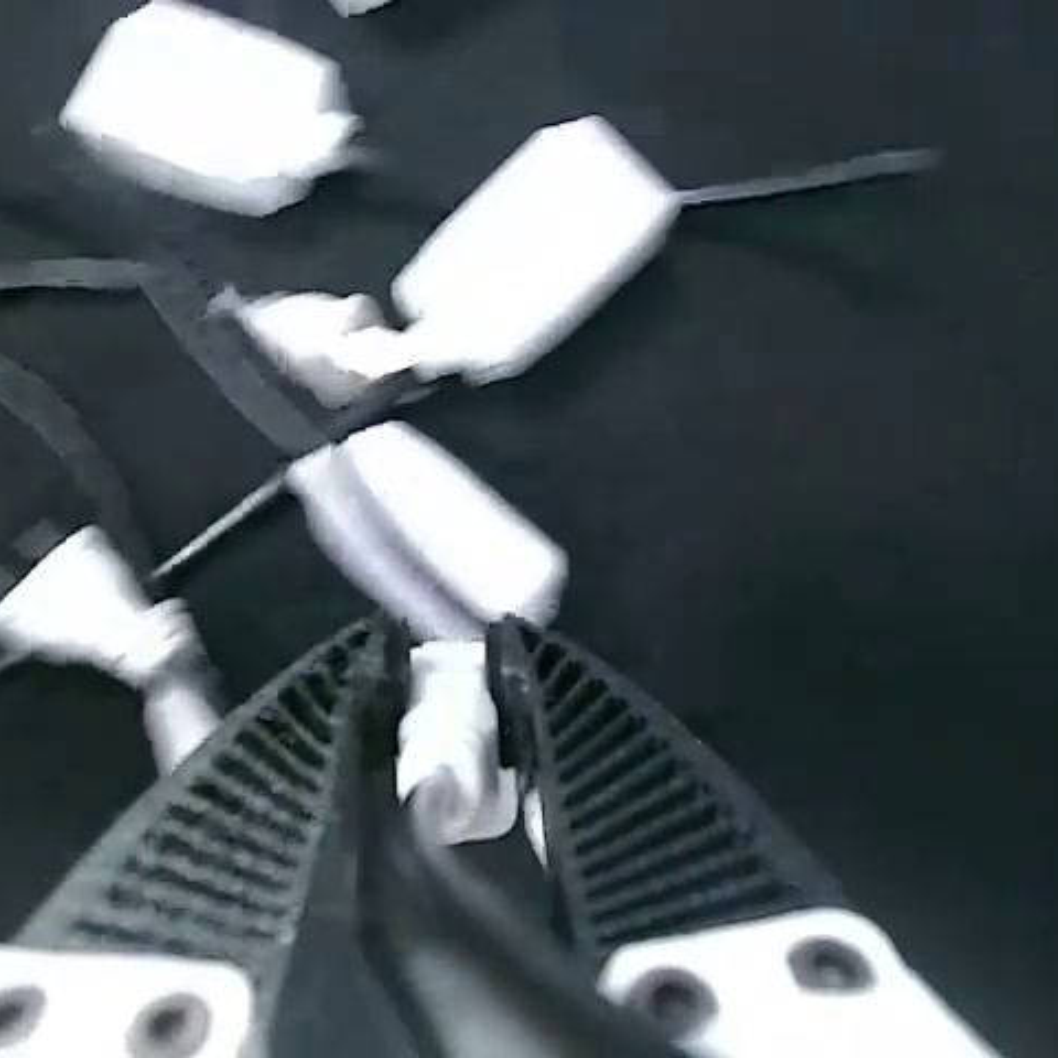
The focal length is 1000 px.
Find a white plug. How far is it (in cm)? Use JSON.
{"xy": [208, 109], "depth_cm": 22.0}
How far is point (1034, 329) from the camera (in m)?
0.215
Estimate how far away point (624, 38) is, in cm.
23.8
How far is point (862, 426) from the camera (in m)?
0.214
